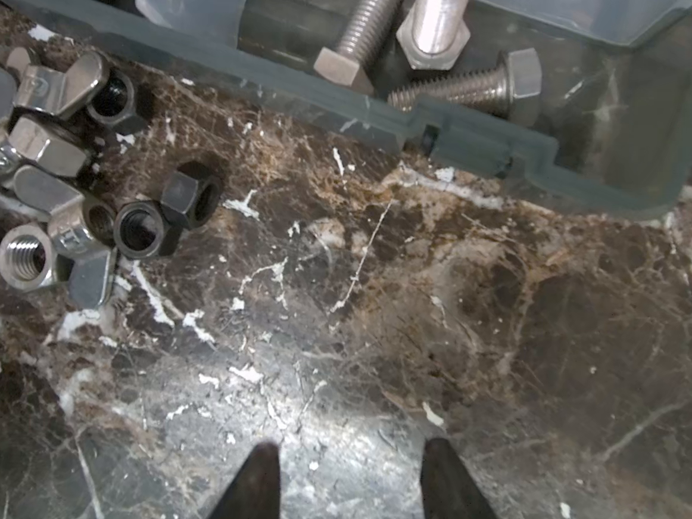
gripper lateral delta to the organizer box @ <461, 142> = 0.032 m right
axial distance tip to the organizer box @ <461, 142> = 0.047 m
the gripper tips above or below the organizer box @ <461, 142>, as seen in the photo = below
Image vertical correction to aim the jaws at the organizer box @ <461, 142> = up
